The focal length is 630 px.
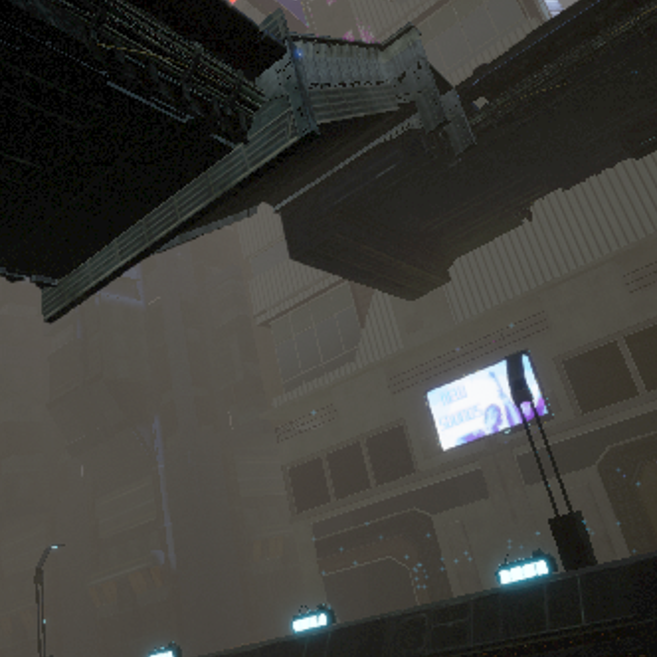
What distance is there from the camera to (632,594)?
35.4 feet

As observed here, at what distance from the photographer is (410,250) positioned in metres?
18.0

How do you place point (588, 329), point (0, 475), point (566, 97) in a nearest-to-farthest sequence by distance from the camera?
1. point (566, 97)
2. point (588, 329)
3. point (0, 475)

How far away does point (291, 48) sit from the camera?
7640 mm

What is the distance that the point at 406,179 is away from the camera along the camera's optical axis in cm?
1484

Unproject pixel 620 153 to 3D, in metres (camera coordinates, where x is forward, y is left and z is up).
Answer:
(15.87, -7.65, 4.60)

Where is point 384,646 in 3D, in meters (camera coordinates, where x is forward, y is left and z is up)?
(13.84, -1.24, -6.70)

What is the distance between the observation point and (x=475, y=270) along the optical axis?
2934 centimetres

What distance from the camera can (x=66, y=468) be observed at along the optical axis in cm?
4756

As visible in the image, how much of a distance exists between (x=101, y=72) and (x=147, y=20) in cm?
71

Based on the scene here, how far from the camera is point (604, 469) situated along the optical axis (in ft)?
80.7

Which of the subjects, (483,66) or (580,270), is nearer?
(483,66)

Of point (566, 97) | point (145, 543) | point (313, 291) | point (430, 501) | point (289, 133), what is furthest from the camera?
point (145, 543)

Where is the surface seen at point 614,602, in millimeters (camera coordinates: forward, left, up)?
(10909, -4938, -4684)

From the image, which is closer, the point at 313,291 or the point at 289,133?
the point at 289,133

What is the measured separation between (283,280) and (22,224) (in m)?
28.7

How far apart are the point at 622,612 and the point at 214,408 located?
3409 centimetres

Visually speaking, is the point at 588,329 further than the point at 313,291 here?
No

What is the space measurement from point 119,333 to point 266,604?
62.5 feet

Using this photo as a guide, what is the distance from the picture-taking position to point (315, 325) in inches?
1405

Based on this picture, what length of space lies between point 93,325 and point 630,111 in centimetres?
3536

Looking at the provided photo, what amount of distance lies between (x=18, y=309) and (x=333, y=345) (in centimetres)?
2990

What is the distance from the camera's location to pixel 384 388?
31451mm
